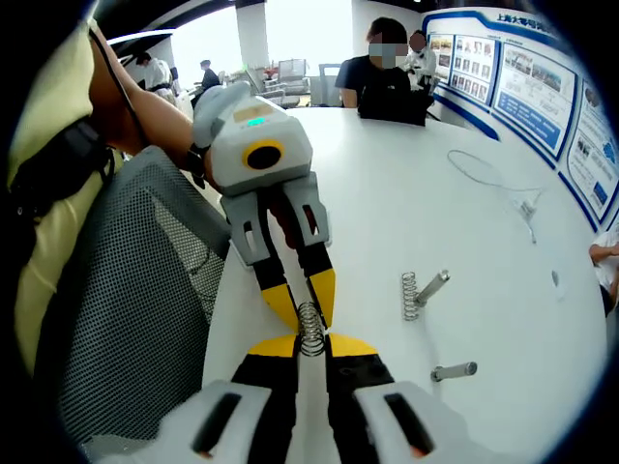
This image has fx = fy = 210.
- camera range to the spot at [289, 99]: 2.045 m
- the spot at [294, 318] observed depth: 0.146 m
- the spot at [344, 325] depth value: 0.182 m
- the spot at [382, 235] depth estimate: 0.250 m
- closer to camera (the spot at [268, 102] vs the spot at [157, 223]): The spot at [268, 102]
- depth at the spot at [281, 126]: 0.109 m
